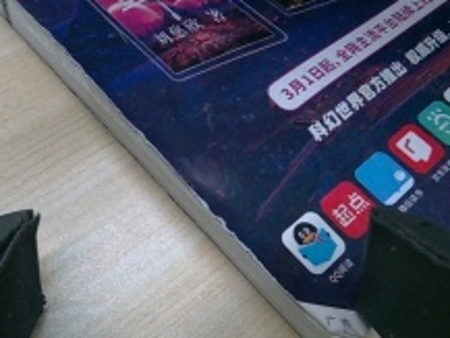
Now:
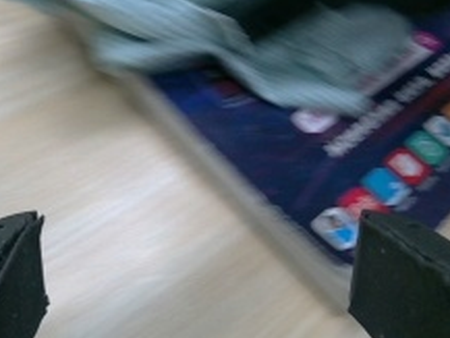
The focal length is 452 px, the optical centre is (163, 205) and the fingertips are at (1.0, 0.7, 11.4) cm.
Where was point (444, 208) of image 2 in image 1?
out of view
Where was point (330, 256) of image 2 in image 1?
[304, 279]
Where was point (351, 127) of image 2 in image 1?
[347, 100]
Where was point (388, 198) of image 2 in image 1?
[391, 193]
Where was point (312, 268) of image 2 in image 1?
[277, 296]
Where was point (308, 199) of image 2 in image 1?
[280, 201]
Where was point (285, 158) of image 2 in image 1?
[253, 146]
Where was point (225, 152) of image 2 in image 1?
[158, 143]
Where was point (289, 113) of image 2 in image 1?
[265, 83]
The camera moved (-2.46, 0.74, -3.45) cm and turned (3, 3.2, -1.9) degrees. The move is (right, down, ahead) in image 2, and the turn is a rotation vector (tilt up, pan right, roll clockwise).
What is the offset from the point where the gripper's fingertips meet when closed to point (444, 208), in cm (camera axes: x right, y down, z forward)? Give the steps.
Same point in image 1: out of view, so can't triangulate
Estimated depth ≈ 15.8 cm
Right of the camera = (x − centre x) × depth ÷ focal length = (444 − 163) × 15.8 ÷ 452 = 9.8 cm
Down from the camera = (y − centre y) × depth ÷ focal length = (208 − 205) × 15.8 ÷ 452 = 0.1 cm
Offset = (right, down, depth) − fingertips = (9.8, 0.1, 15.8) − (1.0, 0.7, 11.4) = (8.8, -0.6, 4.4) cm
Would closing now pinch that exact spot? no
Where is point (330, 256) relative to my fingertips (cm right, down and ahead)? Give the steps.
Same point in image 1: (304, 279)
Lens distortion: small
With the camera's turn undone = (304, 279) rotated by (-3, -3.2, 1.9) degrees = (275, 306)
Disparity in x = 275 − 330 = -55 px
Pixels from centre = 275 − 163 = 112 px
Depth = (focal length × move right − pixels from centre × move ahead) ÷ disparity = (452 × (-2.46) − 112 × (-3.45)) ÷ (-55) = (-1111.92 − (-386.4)) ÷ (-55) = -725.52 ÷ (-55) = 13.2 cm
Right of the camera = (x − centre x) × depth ÷ focal length = (330 − 163) × 13.2 ÷ 452 = 4.9 cm
Down from the camera = (y − centre y) × depth ÷ focal length = (256 − 205) × 13.2 ÷ 452 = 1.5 cm
Offset = (right, down, depth) − fingertips = (4.9, 1.5, 13.2) − (1.0, 0.7, 11.4) = (3.9, 0.8, 1.8) cm
Would closing now pinch that exact spot? no
